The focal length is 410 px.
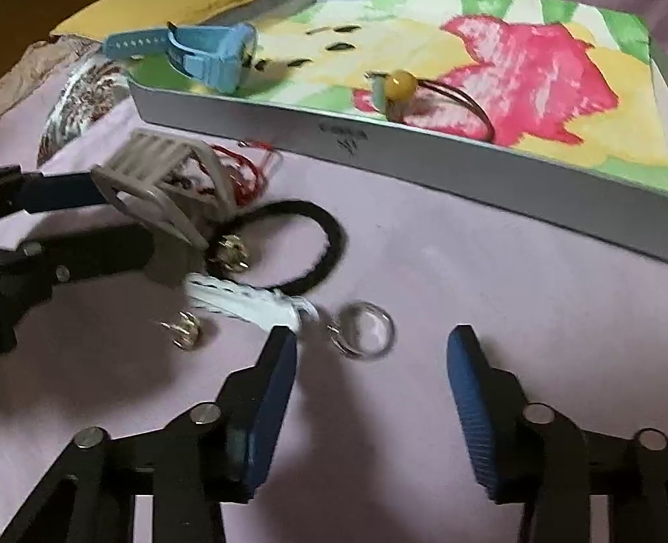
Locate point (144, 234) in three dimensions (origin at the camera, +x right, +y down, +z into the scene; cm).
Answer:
(-7.0, -1.2, 13.8)

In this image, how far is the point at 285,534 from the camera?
100 mm

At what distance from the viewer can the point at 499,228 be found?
156mm

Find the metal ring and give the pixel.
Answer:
(363, 329)

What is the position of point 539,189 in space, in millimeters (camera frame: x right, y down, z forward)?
(79, -31, 140)

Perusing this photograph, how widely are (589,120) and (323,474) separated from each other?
0.749 feet

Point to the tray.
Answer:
[497,176]

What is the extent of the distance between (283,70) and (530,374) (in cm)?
25.1

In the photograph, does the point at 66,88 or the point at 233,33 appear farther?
the point at 66,88

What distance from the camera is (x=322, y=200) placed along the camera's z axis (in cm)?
17.8

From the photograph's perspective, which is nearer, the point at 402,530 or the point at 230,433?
the point at 230,433

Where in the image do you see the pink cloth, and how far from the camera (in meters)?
[562, 349], 0.121 meters

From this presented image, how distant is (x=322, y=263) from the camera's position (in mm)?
156

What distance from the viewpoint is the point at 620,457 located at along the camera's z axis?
6.2 cm

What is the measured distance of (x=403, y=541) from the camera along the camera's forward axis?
9.5 centimetres

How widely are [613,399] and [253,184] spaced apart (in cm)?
17.8

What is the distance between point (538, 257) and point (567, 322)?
0.100ft

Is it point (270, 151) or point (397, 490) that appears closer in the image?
point (397, 490)

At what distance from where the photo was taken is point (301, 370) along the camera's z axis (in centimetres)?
13.2

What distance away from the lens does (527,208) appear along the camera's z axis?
151mm
